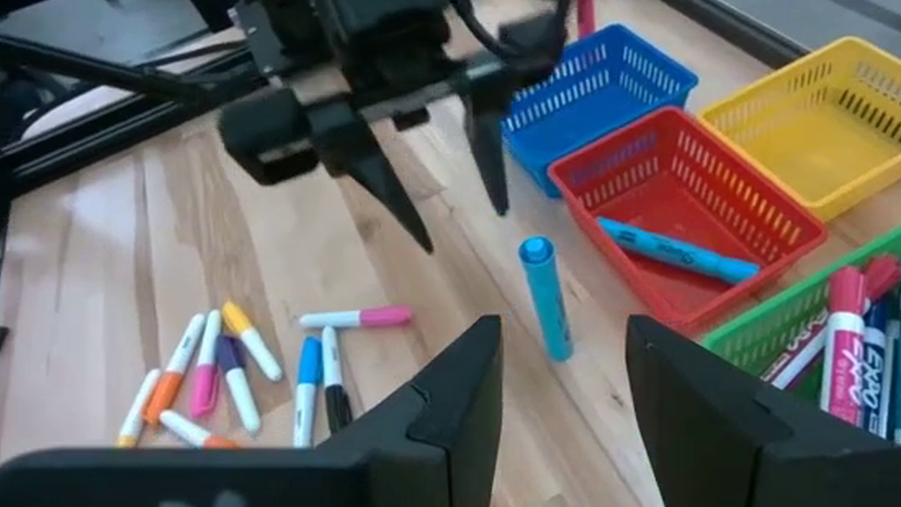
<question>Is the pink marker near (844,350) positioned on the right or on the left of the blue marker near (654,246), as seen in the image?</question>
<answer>Right</answer>
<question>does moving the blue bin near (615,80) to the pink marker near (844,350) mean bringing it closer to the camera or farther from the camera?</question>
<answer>Closer</answer>
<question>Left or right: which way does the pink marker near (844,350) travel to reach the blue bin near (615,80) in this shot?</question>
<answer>Left</answer>
